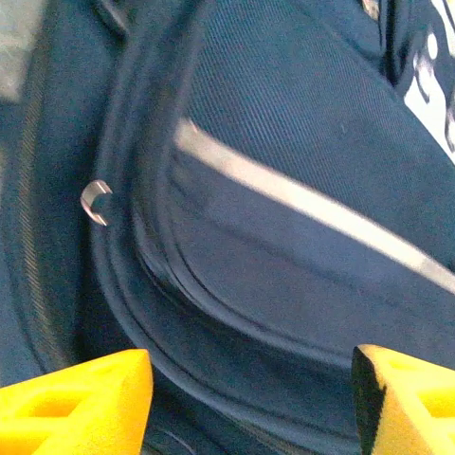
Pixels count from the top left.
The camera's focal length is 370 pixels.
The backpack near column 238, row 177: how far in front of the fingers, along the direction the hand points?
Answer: 2.7in
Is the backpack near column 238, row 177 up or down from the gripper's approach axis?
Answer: up
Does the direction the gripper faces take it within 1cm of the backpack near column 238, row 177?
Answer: no
